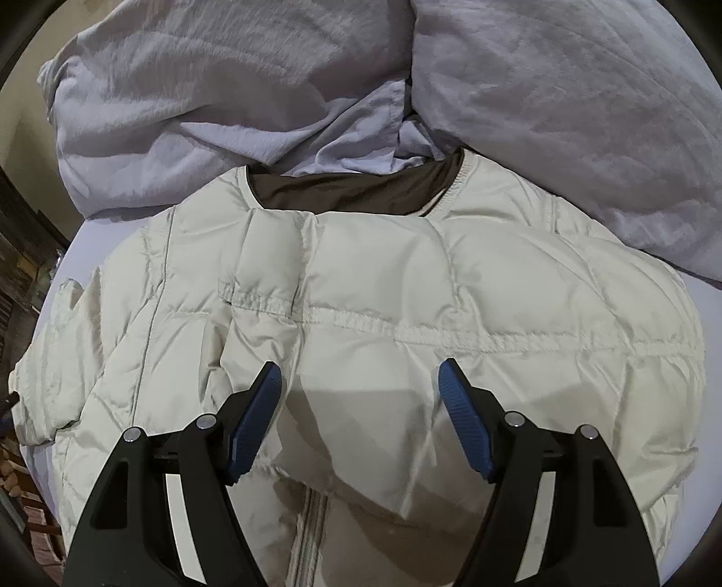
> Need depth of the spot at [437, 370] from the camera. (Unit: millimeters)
129
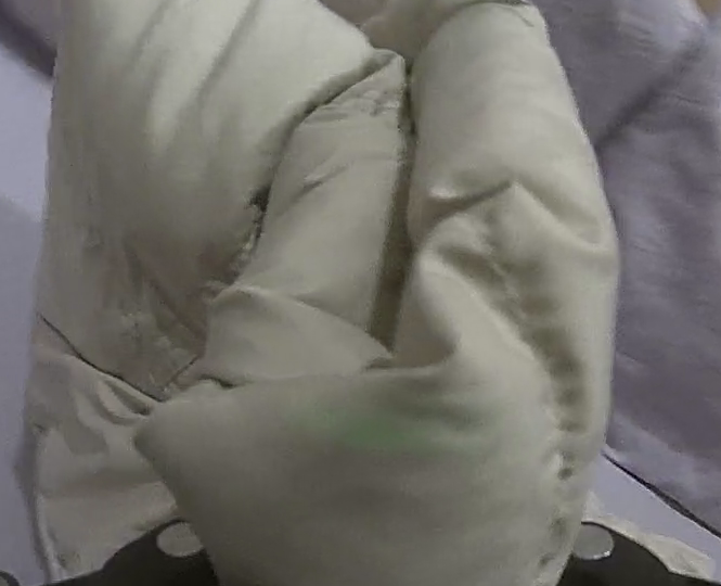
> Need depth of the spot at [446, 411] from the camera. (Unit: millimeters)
63
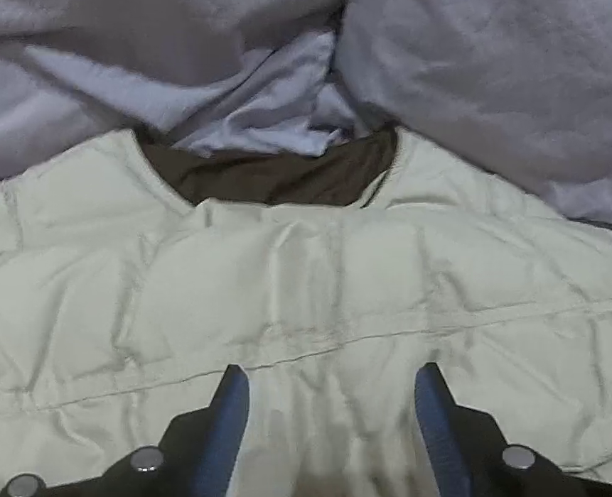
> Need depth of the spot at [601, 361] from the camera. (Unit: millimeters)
201
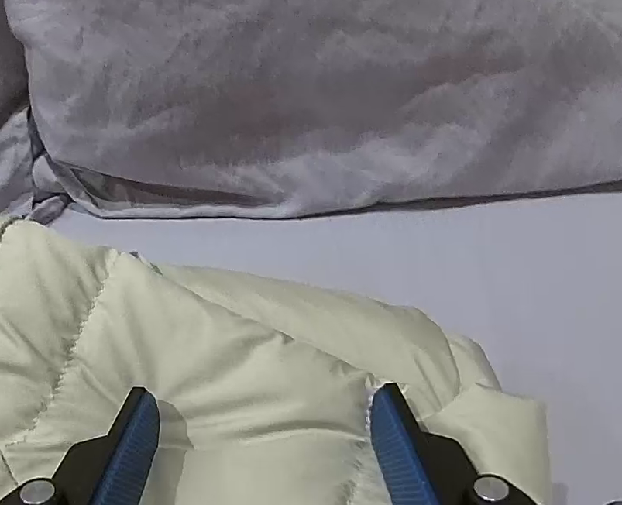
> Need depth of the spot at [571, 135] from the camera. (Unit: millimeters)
311
